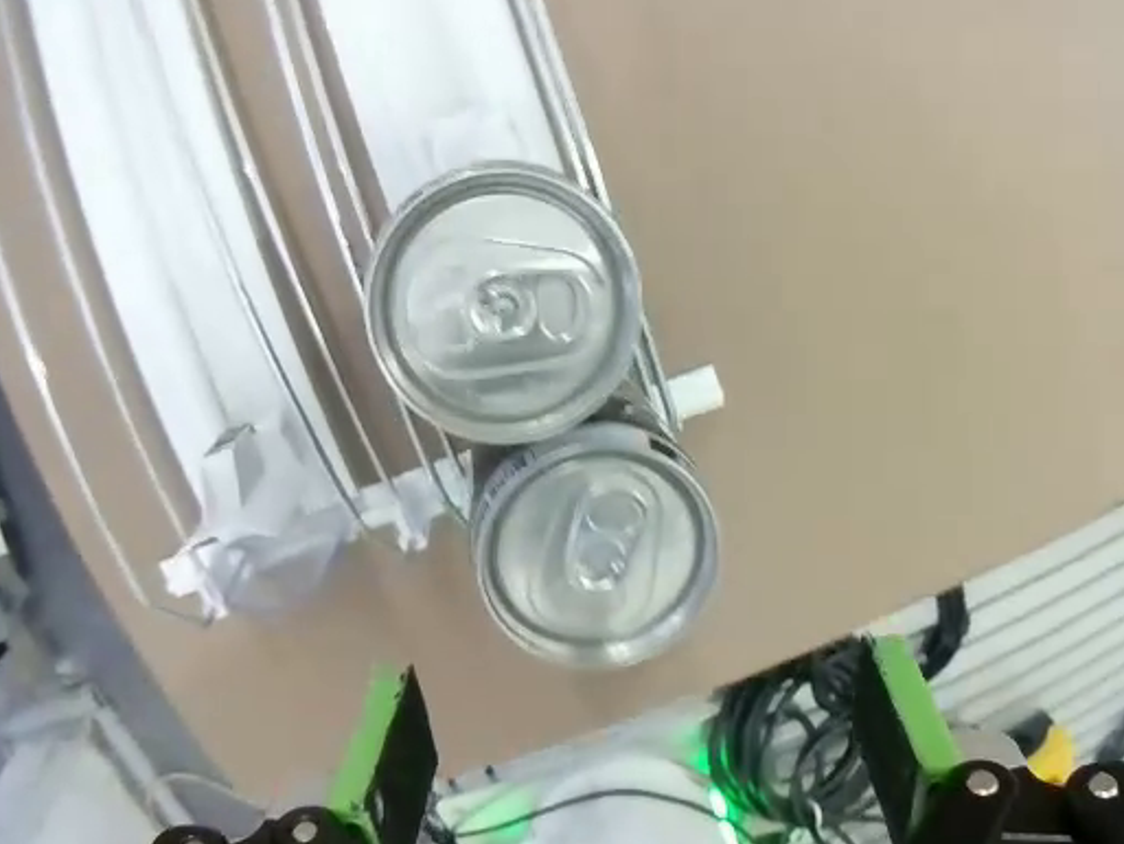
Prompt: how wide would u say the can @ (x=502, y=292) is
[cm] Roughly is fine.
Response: 5

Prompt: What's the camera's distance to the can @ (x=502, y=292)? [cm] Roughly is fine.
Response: 15

